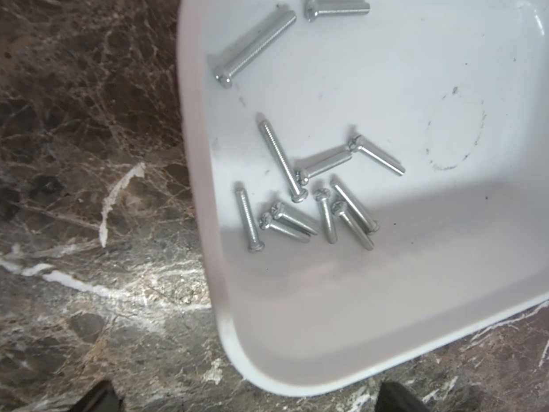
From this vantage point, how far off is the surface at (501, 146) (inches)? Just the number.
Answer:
8.4
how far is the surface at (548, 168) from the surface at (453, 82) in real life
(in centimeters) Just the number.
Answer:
8.6
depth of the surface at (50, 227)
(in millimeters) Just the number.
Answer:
118
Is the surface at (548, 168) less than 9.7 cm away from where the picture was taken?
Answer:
No.
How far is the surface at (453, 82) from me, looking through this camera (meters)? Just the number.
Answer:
0.183
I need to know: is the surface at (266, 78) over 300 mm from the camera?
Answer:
No.
